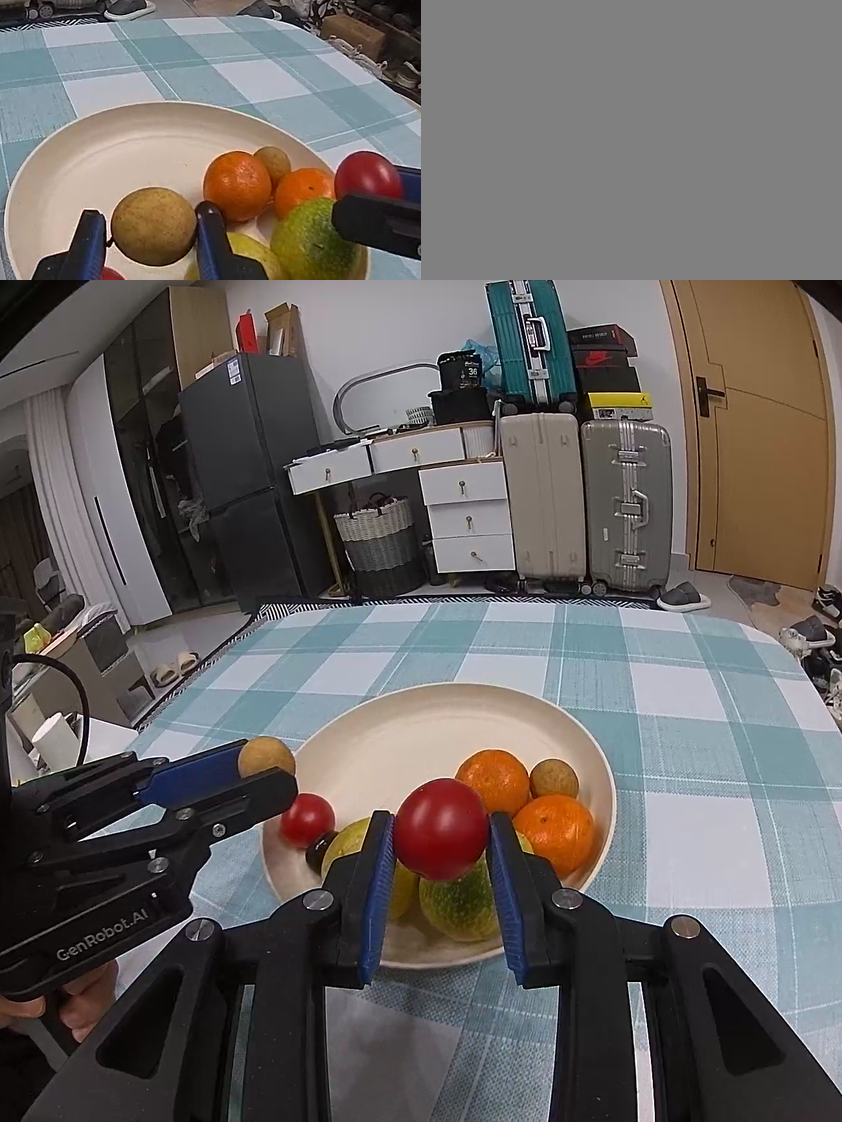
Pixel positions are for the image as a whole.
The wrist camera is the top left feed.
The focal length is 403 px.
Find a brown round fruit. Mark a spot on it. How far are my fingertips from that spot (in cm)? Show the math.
Where the fingertips would meet: at (150, 223), depth ≈ 13.1 cm
Brown round fruit: at (154, 227), depth ≈ 11.3 cm
Forward = object depth − fingertip depth = 11.3 − 13.1 = -1.8 cm
Right of the fingertips ≈ 0.1 cm
Down from the fingertips ≈ -0.4 cm
Distance = √(forward² + right² + down²) = √((-1.8)² + 0.1² + (-0.4)²) = 1.8 cm
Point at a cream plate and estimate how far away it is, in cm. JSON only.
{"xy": [58, 180], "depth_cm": 23.1}
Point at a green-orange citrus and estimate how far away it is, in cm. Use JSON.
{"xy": [317, 256], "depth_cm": 16.1}
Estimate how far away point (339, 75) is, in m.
0.42
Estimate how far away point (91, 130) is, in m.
0.26
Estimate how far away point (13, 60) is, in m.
0.37
